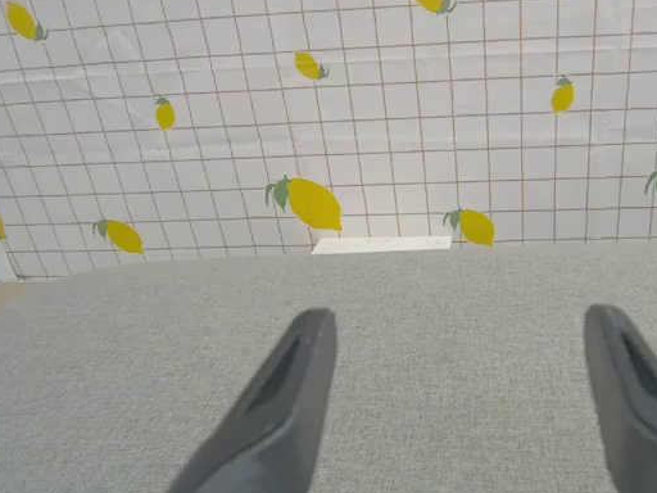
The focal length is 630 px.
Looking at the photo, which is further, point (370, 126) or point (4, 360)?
point (370, 126)

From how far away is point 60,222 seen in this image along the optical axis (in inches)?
46.24

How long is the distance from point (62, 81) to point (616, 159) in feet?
2.783

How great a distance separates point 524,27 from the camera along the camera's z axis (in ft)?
2.753

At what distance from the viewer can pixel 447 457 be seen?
265mm

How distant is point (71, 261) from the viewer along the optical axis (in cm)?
119.4

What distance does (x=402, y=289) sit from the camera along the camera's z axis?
414 mm

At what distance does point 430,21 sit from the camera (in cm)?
86.5

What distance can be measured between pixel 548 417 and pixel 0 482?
25.8 centimetres

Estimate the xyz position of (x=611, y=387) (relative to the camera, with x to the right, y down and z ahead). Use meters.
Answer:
(0.044, 0.022, 0.091)

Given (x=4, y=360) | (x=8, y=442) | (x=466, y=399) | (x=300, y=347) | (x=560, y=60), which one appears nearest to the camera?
(x=300, y=347)

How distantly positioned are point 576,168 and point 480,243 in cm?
18.5

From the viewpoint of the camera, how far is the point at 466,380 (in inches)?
12.14

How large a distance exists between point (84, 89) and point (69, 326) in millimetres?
685

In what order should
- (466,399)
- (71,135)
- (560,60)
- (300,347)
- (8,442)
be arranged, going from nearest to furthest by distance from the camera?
(300,347), (466,399), (8,442), (560,60), (71,135)

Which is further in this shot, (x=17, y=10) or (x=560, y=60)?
(x=17, y=10)

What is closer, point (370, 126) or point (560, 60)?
point (560, 60)

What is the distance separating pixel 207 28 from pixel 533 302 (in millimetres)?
735

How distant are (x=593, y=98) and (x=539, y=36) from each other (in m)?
0.116

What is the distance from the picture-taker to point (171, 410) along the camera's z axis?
335 mm

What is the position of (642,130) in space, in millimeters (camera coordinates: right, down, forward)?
(450, -171, 854)

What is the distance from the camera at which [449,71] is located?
2.914 feet

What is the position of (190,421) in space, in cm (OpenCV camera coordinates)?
(-6.8, 8.8, 32.3)
